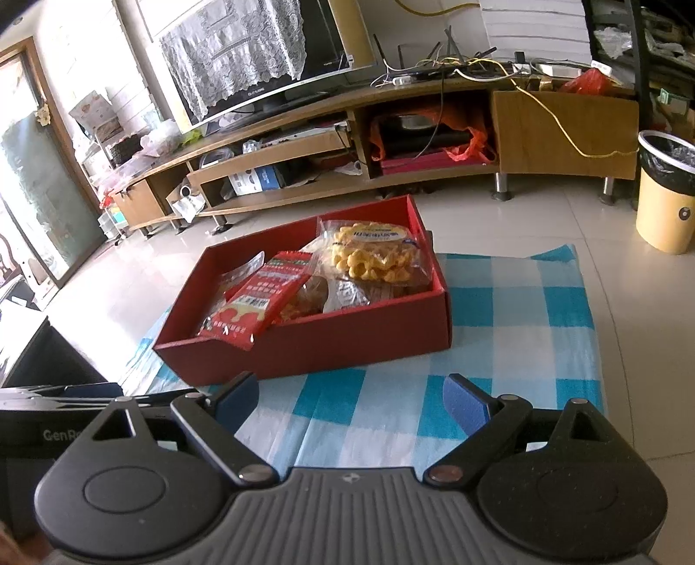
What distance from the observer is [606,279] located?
1.907ft

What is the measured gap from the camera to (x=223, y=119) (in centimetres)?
127.2

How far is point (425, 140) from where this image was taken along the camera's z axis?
84.9 cm

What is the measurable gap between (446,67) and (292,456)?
38.27 inches

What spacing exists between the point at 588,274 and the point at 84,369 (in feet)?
3.339

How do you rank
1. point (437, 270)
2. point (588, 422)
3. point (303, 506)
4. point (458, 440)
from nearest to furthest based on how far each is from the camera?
1. point (303, 506)
2. point (588, 422)
3. point (458, 440)
4. point (437, 270)

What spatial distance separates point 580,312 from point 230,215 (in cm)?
145.4

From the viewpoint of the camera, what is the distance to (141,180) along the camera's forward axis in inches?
51.01

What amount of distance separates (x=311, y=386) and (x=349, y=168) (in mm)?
948

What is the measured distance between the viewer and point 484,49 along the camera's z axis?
2.613 ft

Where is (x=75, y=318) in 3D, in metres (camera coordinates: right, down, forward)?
(-1.565, 0.098, 1.351)

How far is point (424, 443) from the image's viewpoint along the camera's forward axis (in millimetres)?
222

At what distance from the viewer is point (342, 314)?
24.7cm

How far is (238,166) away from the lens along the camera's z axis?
3.316 ft

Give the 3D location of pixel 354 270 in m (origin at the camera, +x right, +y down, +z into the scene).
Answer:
(0.004, -0.027, 0.278)

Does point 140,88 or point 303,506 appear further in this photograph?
point 140,88

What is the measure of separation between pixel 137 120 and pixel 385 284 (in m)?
1.969

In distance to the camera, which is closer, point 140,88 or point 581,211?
point 581,211

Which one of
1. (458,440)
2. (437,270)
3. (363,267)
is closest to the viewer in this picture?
(458,440)

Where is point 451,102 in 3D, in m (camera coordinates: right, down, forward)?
(0.300, -0.587, 0.792)

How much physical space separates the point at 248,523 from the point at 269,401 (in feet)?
0.858

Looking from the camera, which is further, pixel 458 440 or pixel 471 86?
pixel 471 86

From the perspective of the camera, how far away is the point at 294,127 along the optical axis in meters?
0.938
